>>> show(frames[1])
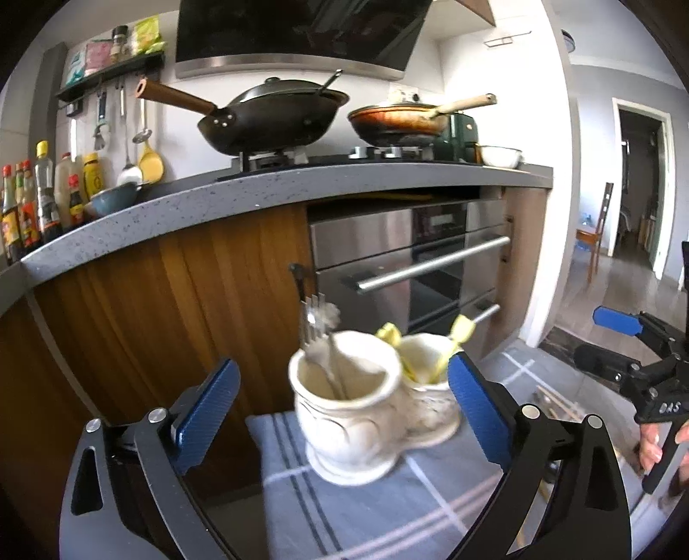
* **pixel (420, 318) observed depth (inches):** 24
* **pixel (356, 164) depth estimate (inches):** 14
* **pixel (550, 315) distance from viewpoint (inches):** 40
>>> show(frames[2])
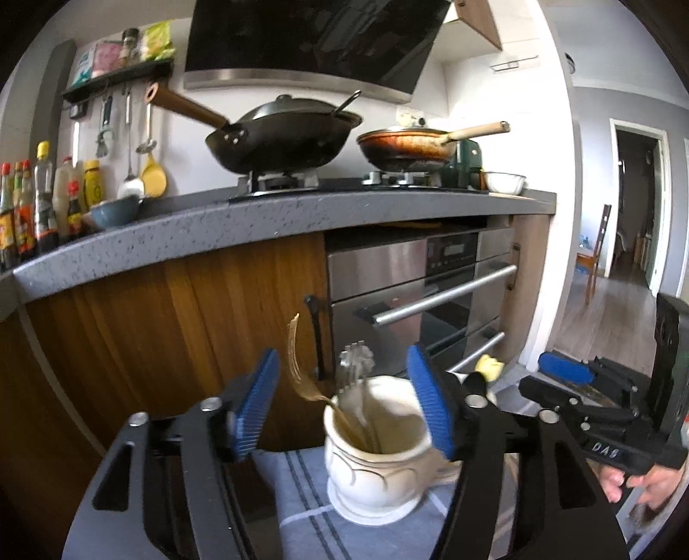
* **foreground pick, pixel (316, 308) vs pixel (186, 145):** pixel (316, 308)
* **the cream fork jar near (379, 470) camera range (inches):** 6
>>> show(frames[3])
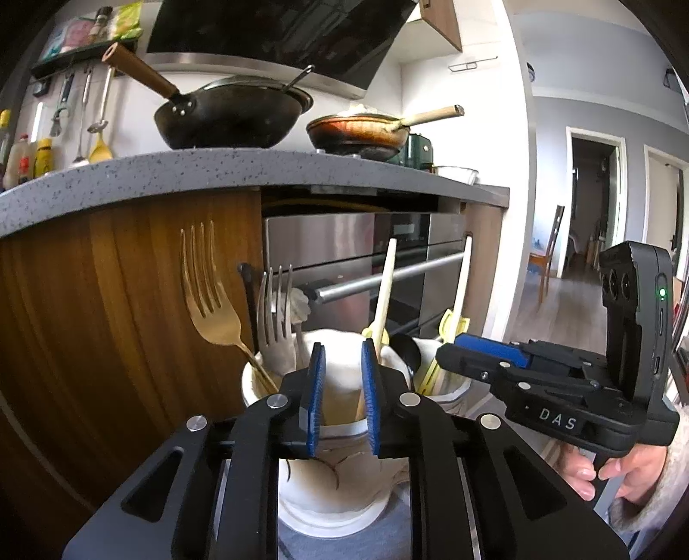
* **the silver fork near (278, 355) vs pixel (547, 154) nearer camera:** silver fork near (278, 355)
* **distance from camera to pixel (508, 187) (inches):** 36
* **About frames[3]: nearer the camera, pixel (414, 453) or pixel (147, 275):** pixel (414, 453)
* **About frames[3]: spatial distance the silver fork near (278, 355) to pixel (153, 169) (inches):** 9
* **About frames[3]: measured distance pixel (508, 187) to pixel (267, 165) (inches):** 41
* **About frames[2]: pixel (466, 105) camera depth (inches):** 40
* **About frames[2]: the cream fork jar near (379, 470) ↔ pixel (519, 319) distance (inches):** 39
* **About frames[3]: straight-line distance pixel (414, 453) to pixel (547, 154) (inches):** 154
